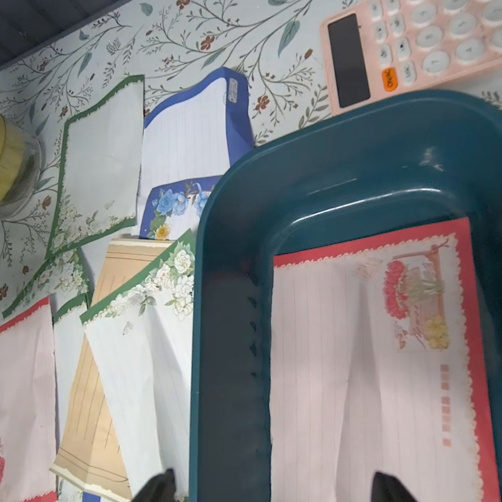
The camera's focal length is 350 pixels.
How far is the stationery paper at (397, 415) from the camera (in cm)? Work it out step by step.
Physical size ≈ 12.1 cm
Opposite edges: (271, 429), (488, 405)
Size in pixels = √((488 - 271)² + (429 - 405)²) = 218 px
Depth = focal length × physical size / size in pixels = 350 × 12.1 / 218 = 19.4 cm
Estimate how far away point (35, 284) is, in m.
0.368
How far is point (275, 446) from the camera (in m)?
0.218
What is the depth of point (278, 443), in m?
0.217
